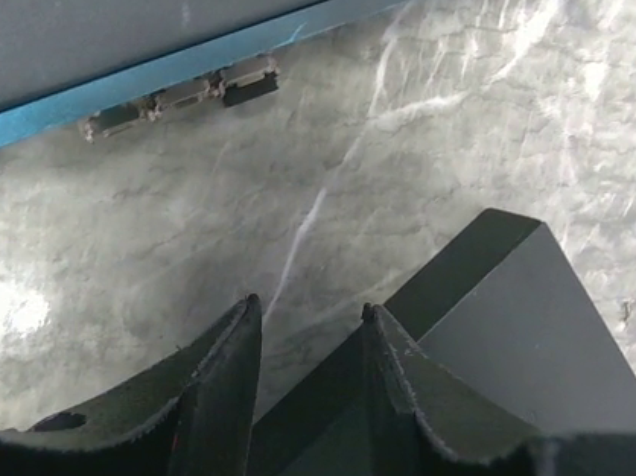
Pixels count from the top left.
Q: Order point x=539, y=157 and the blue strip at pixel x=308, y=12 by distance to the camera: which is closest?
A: Going with the blue strip at pixel x=308, y=12.
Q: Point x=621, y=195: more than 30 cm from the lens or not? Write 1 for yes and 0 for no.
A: 0
